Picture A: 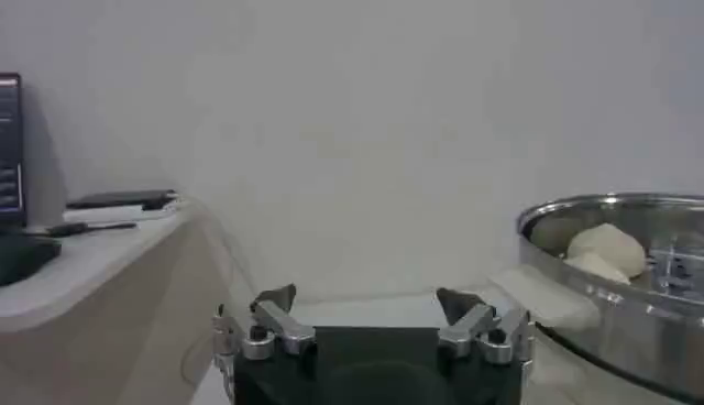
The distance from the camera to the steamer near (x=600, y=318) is 0.267 metres.
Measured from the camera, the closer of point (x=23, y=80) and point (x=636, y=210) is point (x=636, y=210).
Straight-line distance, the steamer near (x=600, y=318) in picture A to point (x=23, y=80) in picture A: 0.868 metres.
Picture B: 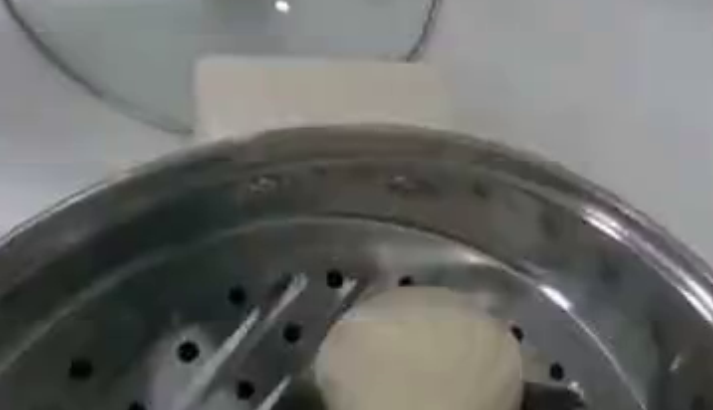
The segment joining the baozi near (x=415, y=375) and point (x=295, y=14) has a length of 0.313 metres.
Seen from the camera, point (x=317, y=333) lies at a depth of 0.230 metres.
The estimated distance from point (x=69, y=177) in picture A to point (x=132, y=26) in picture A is 0.286 metres.
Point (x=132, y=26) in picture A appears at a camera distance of 0.586 metres.
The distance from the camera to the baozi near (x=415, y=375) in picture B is 0.174 metres.
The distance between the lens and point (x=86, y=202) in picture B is 0.153 metres.
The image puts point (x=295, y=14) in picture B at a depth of 0.434 metres.
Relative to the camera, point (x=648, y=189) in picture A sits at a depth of 0.630 metres.
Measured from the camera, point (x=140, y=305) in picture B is 0.218 metres away.
